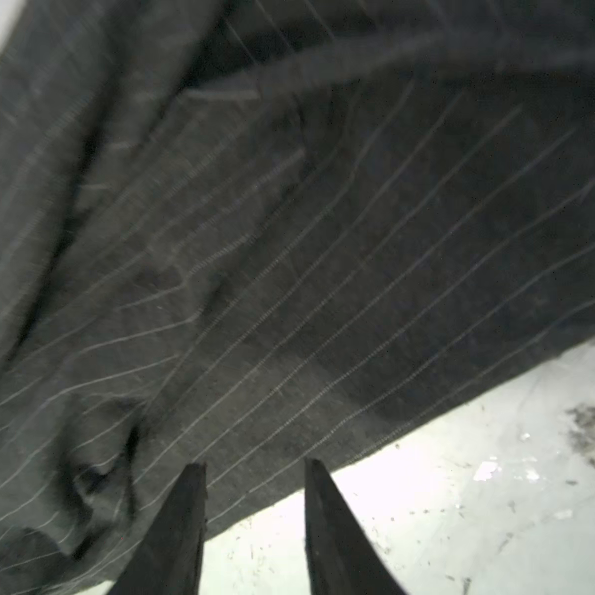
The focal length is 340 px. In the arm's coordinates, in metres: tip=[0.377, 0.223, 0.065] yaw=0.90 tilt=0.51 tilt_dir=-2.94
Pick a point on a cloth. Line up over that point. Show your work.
Cloth: pixel (261, 221)
Where the gripper would land: (285, 414)
Offset right in the image ~ -0.007 m
Offset up in the image ~ 0.068 m
Image right, in the arm's axes = (cos(yaw), sin(yaw)) = (cos(0.90), sin(0.90)) = (0.622, 0.783)
Image up, in the arm's axes = (-sin(yaw), cos(yaw)) = (-0.783, 0.622)
Move = offset right * image right + offset up * image up = -0.007 * (0.622, 0.783) + 0.068 * (-0.783, 0.622) = (-0.058, 0.037) m
Target = tip + move = (0.377, 0.223) + (-0.058, 0.037) = (0.319, 0.260) m
Distance to move = sqrt((-0.058)**2 + 0.037**2) = 0.069 m
Lined up to begin with (within 0.02 m)? 0.069 >= 0.02, so no
